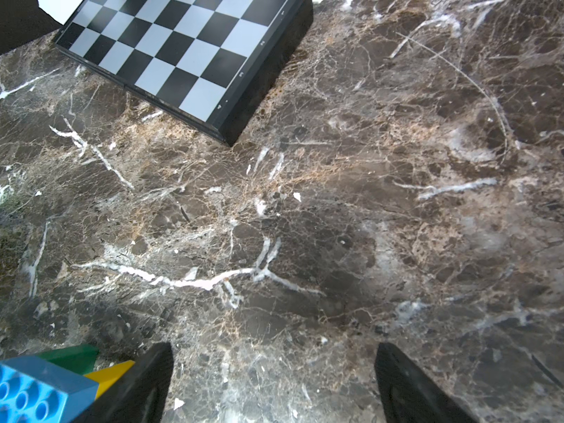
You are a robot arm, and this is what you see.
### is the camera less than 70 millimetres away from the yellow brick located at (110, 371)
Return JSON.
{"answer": false}

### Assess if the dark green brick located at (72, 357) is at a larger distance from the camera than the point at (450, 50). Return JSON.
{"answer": false}

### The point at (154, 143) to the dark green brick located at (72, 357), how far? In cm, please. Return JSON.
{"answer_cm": 18.1}

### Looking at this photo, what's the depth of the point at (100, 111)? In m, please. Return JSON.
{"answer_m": 0.269}

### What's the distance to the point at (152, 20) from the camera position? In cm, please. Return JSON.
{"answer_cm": 24.5}

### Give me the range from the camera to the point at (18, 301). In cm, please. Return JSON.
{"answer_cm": 21.8}

